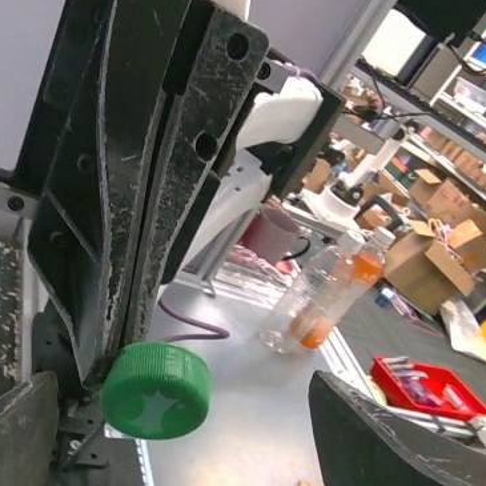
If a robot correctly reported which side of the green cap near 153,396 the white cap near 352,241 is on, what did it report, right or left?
right
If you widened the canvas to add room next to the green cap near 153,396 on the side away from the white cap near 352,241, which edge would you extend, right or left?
left
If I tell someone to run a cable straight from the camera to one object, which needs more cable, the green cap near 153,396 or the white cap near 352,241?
the white cap
